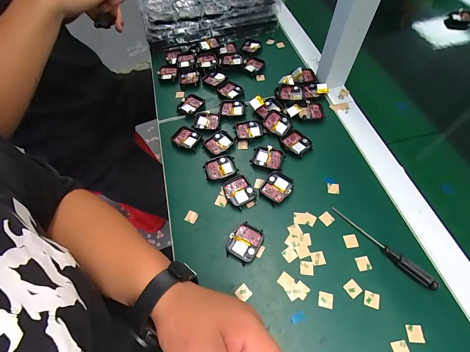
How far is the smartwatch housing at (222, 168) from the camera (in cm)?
35.8
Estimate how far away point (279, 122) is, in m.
0.382
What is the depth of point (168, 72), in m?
0.466
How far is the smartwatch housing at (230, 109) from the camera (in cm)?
41.6
